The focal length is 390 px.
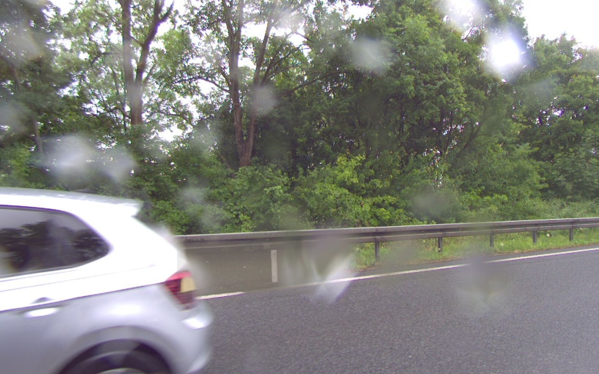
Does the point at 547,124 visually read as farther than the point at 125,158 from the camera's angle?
Yes

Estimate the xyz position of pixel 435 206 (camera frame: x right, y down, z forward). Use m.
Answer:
(4.57, 0.63, 13.21)

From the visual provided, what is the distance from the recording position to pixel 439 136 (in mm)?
15987

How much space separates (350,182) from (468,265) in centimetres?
521

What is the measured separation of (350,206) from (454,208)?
4109mm

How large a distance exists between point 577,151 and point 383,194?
1267cm

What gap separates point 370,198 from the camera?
482 inches

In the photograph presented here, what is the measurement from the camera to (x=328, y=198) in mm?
10715

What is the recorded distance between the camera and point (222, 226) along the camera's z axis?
2.61m

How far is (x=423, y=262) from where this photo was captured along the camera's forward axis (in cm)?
798

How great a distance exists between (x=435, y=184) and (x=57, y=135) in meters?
11.4

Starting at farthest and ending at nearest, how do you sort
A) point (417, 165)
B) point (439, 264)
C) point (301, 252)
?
point (417, 165)
point (301, 252)
point (439, 264)

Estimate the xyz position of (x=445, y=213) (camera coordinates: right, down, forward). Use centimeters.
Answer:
(502, 88, 1351)

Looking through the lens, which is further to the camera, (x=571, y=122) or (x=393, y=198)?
(x=571, y=122)

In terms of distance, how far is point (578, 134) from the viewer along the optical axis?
19378 millimetres

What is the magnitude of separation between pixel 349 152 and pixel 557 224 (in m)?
6.66

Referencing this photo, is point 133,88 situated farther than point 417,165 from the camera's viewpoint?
No

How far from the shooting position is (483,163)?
16456 mm

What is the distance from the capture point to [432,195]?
13.3 metres

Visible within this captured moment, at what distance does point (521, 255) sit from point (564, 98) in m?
15.0

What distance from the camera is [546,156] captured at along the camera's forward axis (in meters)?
22.8

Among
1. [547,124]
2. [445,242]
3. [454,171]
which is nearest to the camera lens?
[445,242]

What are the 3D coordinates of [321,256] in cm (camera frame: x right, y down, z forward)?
(48, 151, 880)
